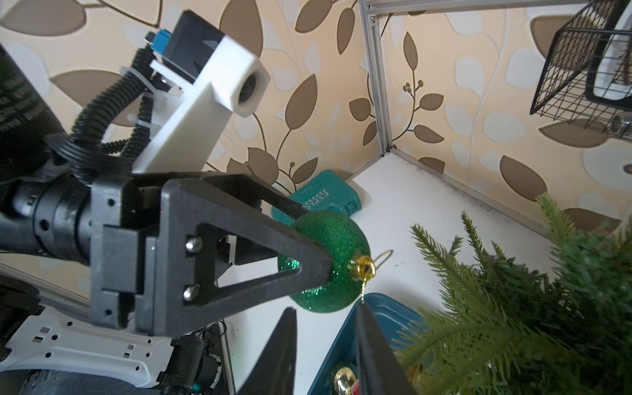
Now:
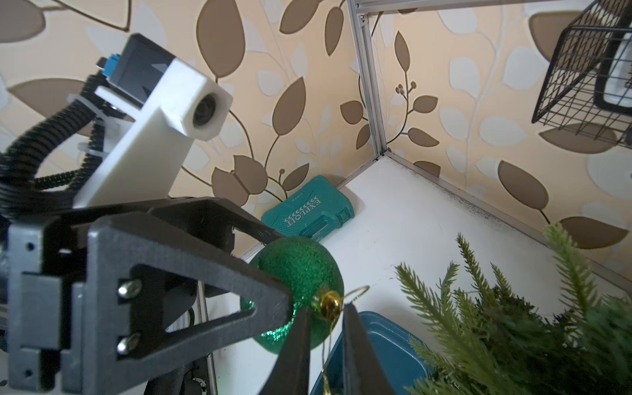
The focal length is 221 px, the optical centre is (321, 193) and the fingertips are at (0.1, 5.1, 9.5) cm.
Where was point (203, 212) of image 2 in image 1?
[236, 186]
